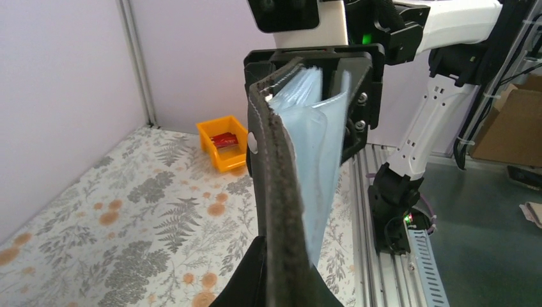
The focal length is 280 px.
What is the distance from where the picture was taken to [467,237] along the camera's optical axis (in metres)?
0.613

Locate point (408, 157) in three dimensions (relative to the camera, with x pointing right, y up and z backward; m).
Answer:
(0.260, -0.009, -0.526)

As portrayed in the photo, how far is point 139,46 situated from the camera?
2.766 feet

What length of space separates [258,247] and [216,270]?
1.650ft

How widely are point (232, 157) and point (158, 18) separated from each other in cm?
45.2

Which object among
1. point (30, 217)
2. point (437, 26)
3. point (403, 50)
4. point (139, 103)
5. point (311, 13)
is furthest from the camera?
point (139, 103)

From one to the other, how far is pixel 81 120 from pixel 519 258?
3.478 feet

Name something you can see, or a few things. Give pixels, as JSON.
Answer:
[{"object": "card holder", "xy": [276, 192]}]

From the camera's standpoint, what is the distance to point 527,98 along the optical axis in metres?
0.726

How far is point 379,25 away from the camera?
25.9 cm

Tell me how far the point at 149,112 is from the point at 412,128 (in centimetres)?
83.7

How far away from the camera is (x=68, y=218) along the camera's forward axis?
61.3 cm

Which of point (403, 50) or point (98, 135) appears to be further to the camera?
point (98, 135)

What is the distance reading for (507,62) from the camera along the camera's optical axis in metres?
0.666

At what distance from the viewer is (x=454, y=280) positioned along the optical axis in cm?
53.0

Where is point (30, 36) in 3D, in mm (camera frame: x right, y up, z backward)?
(-481, 232, -547)

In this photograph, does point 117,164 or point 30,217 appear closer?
point 30,217

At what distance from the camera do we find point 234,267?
1.766ft
